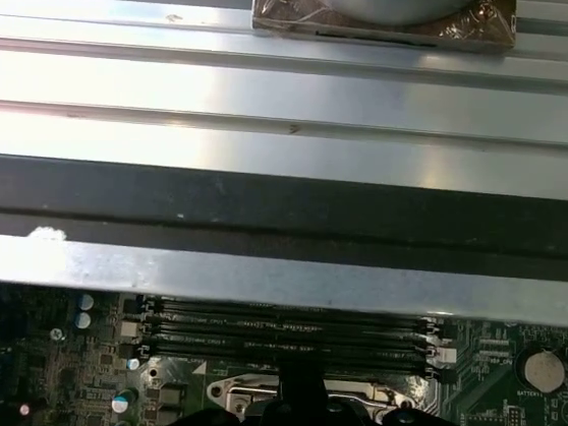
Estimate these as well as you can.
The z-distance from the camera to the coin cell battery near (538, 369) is eight inches.
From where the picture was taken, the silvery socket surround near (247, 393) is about eight inches away.
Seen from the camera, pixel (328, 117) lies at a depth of ten inches.
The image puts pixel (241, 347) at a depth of eight inches.
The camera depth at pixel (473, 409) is eight inches.
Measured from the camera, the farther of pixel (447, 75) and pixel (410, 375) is pixel (447, 75).
